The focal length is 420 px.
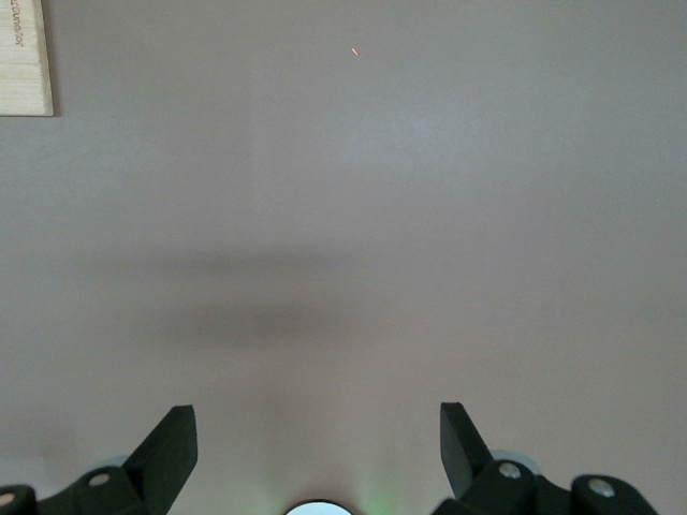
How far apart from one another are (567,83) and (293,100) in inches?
14.72

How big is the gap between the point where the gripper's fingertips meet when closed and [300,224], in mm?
452

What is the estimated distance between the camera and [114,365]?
0.638 m

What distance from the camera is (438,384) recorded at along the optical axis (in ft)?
2.101

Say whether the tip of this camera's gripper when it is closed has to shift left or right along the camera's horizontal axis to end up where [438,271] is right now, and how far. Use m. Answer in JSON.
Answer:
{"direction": "right", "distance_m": 0.146}

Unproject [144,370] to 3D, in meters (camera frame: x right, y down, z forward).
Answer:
(-0.313, 0.173, 0.640)

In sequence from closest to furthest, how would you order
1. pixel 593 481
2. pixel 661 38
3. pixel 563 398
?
pixel 593 481 < pixel 661 38 < pixel 563 398

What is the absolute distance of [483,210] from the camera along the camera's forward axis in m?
0.593

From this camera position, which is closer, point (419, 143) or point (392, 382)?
point (419, 143)

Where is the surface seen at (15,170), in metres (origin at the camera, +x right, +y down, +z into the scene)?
(-0.472, -0.127, 0.587)

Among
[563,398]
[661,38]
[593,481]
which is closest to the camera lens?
[593,481]

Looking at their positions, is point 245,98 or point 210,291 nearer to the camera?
point 245,98

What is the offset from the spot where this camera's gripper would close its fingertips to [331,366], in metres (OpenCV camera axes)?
(-0.012, 0.104, 0.473)

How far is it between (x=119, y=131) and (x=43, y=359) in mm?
373

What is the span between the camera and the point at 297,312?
0.622 metres

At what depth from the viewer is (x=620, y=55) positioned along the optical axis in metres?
0.553

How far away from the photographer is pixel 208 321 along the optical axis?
0.625 metres

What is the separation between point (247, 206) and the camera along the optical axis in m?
0.594

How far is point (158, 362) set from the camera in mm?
637

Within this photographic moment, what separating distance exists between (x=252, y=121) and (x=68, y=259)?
342 millimetres

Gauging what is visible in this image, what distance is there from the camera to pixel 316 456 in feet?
2.179

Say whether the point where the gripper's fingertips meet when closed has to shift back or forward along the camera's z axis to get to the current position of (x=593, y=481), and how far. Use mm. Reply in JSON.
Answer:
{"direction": "back", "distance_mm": 66}

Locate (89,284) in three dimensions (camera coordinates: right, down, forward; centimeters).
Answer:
(-38.3, 3.8, 61.6)

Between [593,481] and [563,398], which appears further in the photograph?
[563,398]

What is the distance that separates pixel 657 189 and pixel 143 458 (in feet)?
2.307

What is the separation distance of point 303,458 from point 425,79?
0.601 meters

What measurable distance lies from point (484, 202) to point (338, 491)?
1.689 ft
